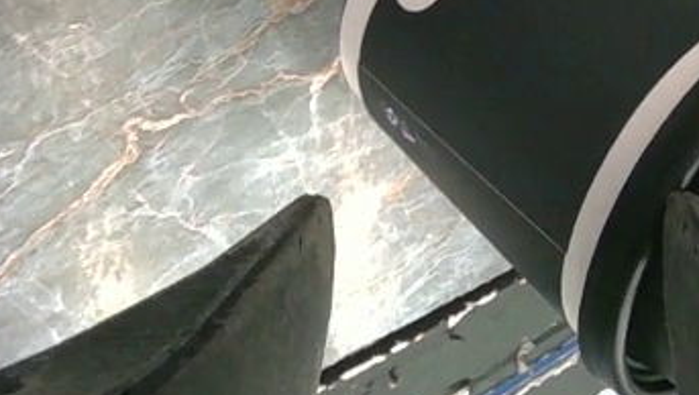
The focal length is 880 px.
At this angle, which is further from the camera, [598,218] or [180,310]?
[598,218]

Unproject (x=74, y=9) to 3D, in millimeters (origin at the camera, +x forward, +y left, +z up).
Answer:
(185, 54, 38)

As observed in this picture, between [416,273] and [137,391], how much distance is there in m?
0.228

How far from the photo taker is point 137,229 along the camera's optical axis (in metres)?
0.225

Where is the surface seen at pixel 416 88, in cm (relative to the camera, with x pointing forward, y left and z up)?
(19.2, -1.5, 2.4)

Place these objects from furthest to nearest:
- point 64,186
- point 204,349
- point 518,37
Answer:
point 64,186 → point 518,37 → point 204,349

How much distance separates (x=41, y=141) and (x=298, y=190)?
2.85 inches

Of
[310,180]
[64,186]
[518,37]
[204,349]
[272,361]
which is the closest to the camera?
[204,349]

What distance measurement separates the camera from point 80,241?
21.7 centimetres

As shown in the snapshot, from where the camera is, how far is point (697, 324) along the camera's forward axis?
0.110 m

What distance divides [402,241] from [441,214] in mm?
16

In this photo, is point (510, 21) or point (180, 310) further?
point (510, 21)

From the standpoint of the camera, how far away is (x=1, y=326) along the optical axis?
0.715ft

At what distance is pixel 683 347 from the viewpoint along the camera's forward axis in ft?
0.389

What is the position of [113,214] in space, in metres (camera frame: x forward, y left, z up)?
(0.218, 0.053, -0.003)

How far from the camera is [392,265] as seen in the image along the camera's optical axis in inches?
11.47

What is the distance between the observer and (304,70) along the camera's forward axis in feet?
0.744

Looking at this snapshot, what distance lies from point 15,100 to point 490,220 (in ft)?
0.322

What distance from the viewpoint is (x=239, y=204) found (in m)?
0.239

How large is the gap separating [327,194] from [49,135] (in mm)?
82

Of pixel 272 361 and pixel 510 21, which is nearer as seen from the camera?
pixel 272 361

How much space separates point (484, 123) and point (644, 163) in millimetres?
39

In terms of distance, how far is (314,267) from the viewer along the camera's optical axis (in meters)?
0.135
